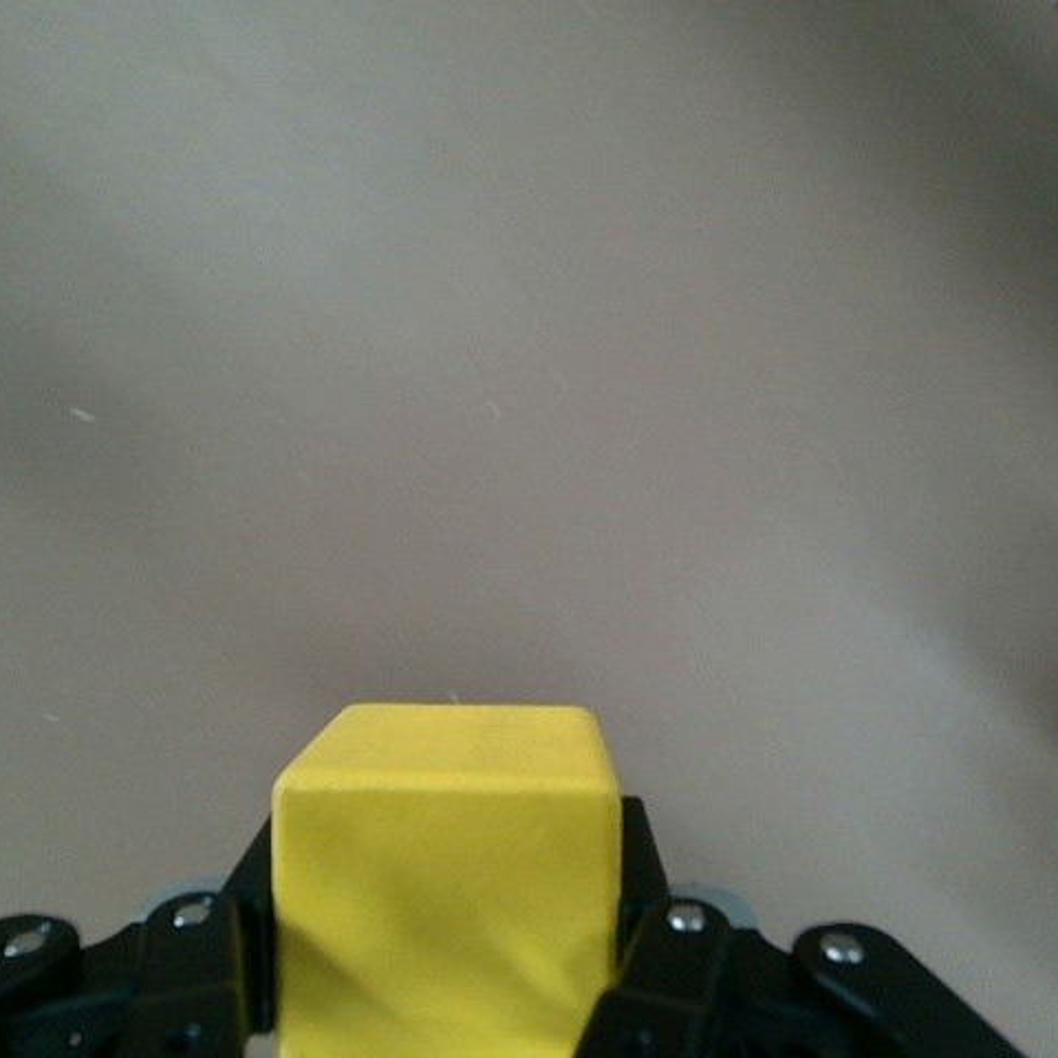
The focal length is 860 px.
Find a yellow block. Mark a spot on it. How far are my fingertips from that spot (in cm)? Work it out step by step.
Where the fingertips would meet: at (467, 843), depth: about 16.4 cm
Yellow block: at (446, 836), depth: about 11.9 cm
Forward = object depth - fingertip depth = 11.9 - 16.4 = -4.5 cm
Right of the fingertips: about 0.0 cm
Down from the fingertips: about -1.7 cm
Total distance = sqrt(forward^2 + right^2 + down^2) = sqrt((-4.5)^2 + 0.0^2 + (-1.7)^2) = 4.8 cm
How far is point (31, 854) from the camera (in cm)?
42.0
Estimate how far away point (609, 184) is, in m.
0.40
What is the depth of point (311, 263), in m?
0.40
